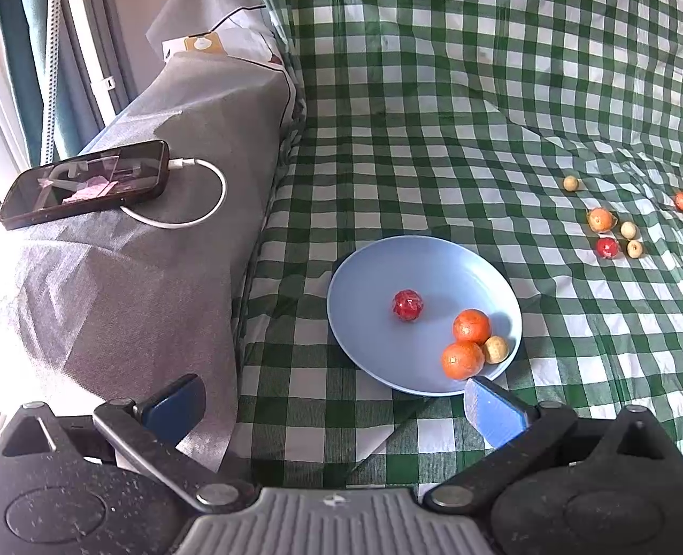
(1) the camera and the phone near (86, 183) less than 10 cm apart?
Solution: No.
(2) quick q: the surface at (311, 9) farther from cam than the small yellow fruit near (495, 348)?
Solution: Yes.
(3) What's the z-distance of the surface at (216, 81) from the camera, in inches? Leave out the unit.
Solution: 17.1
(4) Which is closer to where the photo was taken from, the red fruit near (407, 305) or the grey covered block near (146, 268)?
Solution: grey covered block
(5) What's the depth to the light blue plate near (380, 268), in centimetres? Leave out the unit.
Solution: 42.7
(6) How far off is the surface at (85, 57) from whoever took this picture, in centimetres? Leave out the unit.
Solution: 56.8
